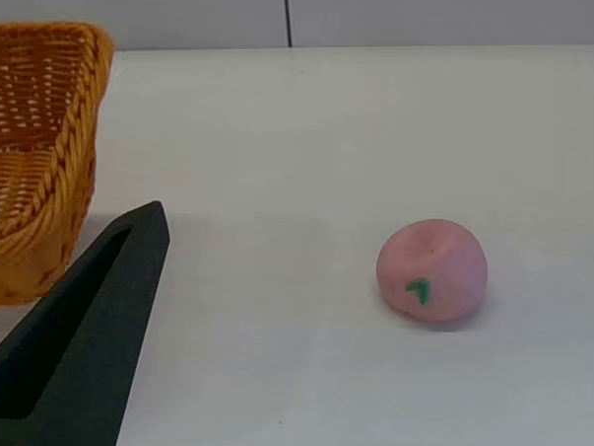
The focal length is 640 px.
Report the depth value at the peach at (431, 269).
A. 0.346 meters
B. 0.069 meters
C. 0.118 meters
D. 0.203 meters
A. 0.346 meters

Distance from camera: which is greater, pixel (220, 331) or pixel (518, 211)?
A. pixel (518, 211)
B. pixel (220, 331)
A. pixel (518, 211)

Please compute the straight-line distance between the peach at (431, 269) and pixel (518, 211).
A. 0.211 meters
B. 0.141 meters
B. 0.141 meters

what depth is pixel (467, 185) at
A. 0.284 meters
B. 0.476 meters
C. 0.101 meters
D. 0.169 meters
B. 0.476 meters

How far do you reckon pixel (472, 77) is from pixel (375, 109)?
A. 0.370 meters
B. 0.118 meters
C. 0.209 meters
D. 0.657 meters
B. 0.118 meters

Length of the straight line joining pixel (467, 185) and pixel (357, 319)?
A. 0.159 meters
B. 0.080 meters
A. 0.159 meters

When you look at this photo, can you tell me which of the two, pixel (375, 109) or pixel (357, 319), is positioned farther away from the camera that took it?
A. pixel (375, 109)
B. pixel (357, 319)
A. pixel (375, 109)

